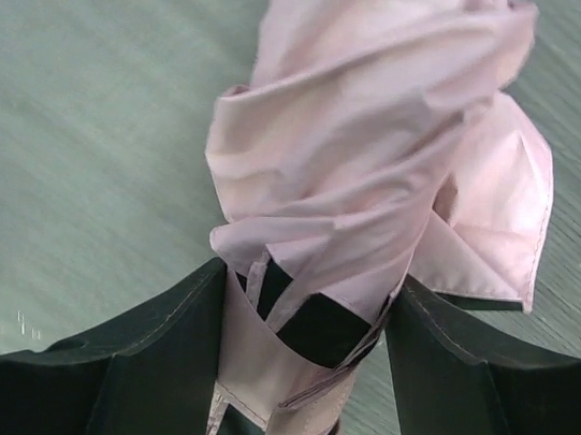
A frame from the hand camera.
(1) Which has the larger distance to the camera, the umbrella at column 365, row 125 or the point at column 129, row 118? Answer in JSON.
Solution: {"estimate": "point at column 129, row 118"}
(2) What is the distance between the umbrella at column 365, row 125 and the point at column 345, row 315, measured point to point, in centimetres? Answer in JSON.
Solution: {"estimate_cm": 5.2}
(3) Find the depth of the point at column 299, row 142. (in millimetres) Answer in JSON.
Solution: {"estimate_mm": 116}
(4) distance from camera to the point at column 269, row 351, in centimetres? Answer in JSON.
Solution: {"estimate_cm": 12.1}
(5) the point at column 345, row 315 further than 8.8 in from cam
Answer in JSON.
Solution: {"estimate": false}
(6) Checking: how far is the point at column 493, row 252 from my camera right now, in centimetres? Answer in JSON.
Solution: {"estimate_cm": 13.5}
